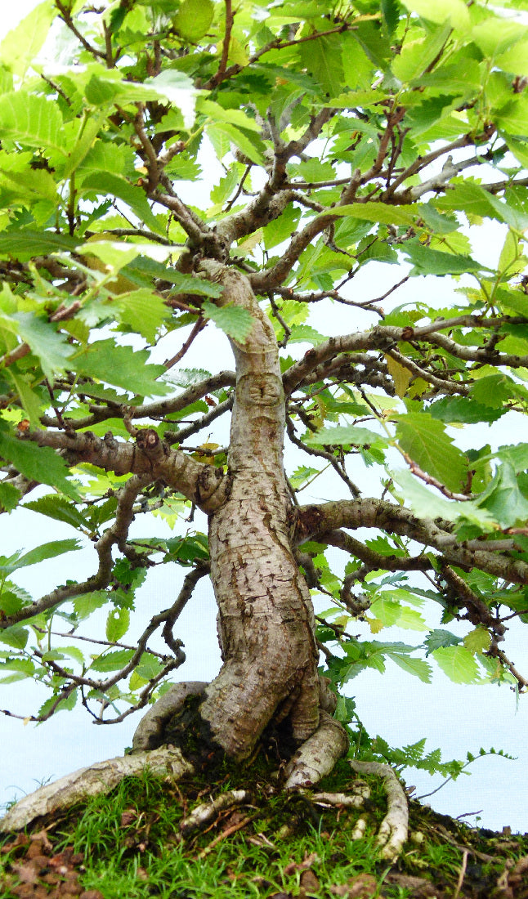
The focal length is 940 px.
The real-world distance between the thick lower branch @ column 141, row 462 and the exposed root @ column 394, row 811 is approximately 26.8 centimeters.
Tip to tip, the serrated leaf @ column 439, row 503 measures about 4.9 centimeters.
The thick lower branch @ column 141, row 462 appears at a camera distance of 63.1 centimeters.
